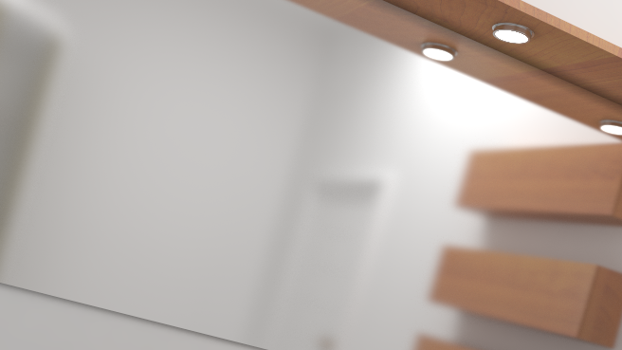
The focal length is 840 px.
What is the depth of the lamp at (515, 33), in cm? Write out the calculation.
Edges: (492, 30), (533, 35)
Real span ≈ 9.8 cm
Span in the image = √((533 − 492)² + (35 − 30)²) = 41 px
Depth = focal length × real span ÷ span in the image = 840 × 9.8 ÷ 41 = 200.8 cm
